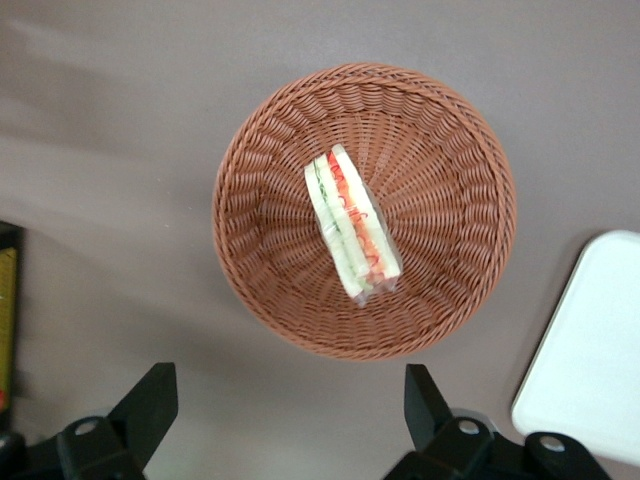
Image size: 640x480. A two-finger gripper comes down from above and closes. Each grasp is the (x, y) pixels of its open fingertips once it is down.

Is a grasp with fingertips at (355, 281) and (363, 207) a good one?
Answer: No

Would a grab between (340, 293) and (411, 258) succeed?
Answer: Yes

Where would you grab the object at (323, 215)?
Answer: [[324, 259], [395, 230]]

